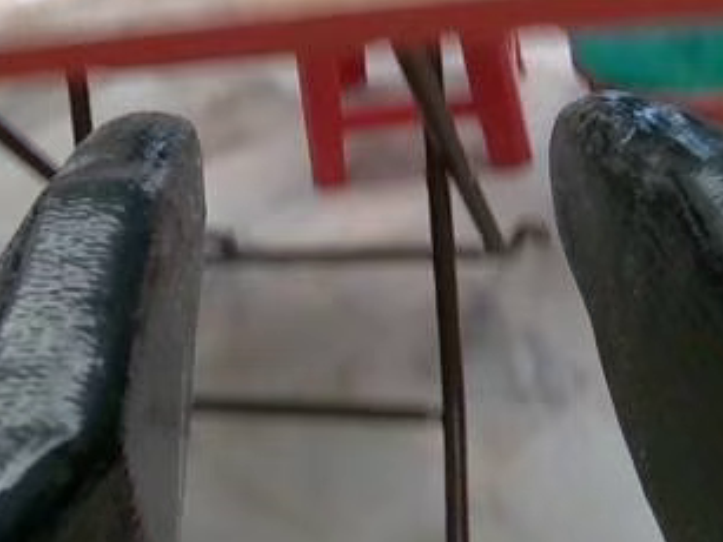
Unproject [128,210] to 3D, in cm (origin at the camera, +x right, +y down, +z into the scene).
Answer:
(-1.7, -0.4, 6.8)

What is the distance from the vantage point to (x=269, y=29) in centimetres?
30.9

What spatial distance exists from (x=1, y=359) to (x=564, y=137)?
0.203 ft

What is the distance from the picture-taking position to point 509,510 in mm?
995

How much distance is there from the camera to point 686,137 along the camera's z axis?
81 millimetres

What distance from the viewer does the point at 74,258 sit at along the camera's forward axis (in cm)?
6.3

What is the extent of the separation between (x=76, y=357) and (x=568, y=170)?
55 mm

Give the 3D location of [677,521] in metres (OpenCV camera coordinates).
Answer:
(0.024, 0.019, 0.075)

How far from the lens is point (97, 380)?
0.06 metres

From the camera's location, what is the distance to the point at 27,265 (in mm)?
63

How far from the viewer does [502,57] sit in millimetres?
1248

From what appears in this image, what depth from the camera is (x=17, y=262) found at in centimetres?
6.4

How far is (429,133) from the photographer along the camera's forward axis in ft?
2.46

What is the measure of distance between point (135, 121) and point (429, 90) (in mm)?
597

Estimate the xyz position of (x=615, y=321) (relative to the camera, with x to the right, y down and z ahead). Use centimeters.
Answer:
(2.1, 0.4, 8.2)

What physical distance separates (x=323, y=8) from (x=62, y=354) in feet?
0.85
